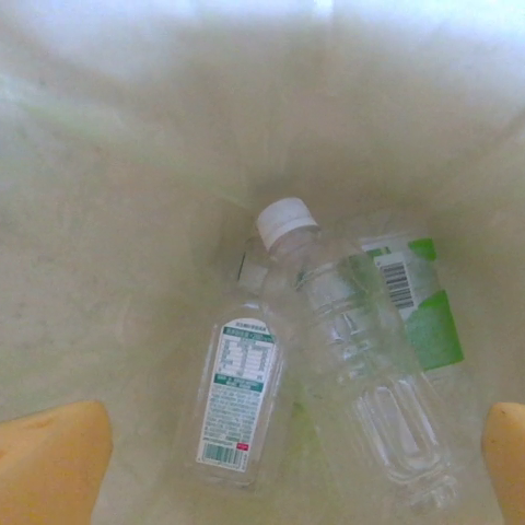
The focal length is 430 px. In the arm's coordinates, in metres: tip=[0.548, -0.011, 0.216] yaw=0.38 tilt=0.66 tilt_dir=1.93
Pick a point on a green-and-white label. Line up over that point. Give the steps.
Green-and-white label: at (235, 399)
Going straight down, the gripper lands at: (290, 380)
Offset right in the image ≈ -0.029 m
Offset up in the image ≈ -0.010 m
Image right, in the arm's axes = (cos(yaw), sin(yaw)) = (cos(0.38), sin(0.38)) = (0.929, 0.371)
Image up, in the arm's axes = (-sin(yaw), cos(yaw)) = (-0.371, 0.929)
Move = offset right × image right + offset up × image up = -0.029 × (0.929, 0.371) + (-0.010) × (-0.371, 0.929) = (-0.023, -0.020) m
Goal = tip + move = (0.548, -0.011) + (-0.023, -0.020) = (0.525, -0.031) m
Length of the move = √((-0.023)² + (-0.020)²) = 0.030 m
Lined up before the move (within 0.02 m)? 0.030 ≥ 0.02, so no
